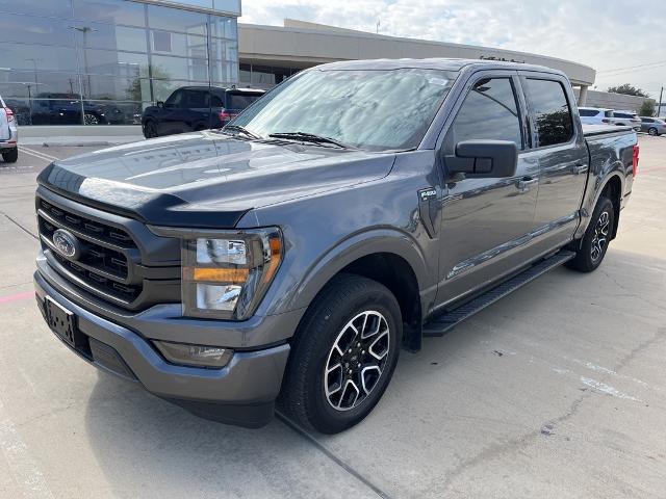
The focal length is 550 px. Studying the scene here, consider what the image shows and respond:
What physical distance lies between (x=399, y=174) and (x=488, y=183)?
2.75ft

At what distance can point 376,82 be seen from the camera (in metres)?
3.55

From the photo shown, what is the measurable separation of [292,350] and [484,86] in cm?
221

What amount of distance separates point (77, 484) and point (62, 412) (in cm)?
62

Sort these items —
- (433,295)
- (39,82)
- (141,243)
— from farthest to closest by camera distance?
(39,82) > (433,295) > (141,243)

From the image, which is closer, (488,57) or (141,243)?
(141,243)

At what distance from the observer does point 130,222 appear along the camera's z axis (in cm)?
221

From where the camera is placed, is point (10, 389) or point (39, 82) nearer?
point (10, 389)

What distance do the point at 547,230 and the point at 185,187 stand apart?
122 inches

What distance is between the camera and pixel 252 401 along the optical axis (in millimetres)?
2299

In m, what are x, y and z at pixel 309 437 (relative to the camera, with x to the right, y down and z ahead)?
(-0.12, 0.95, 2.76)

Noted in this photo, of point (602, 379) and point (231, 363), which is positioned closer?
point (231, 363)

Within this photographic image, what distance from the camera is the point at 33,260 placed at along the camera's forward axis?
17.4 ft

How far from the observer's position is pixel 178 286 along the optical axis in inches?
86.7

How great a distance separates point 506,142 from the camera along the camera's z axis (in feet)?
9.33

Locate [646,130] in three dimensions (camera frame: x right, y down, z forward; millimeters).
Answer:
(24783, -9412, 43375)

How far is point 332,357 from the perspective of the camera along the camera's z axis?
264 centimetres

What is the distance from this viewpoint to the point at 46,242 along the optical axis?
2.94m

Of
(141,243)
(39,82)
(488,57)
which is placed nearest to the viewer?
(141,243)

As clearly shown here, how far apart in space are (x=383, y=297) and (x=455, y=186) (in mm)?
818

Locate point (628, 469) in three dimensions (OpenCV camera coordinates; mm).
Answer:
(1416, 1056, 2635)

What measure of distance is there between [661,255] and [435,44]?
36.3m

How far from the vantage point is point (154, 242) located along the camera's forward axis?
2164mm
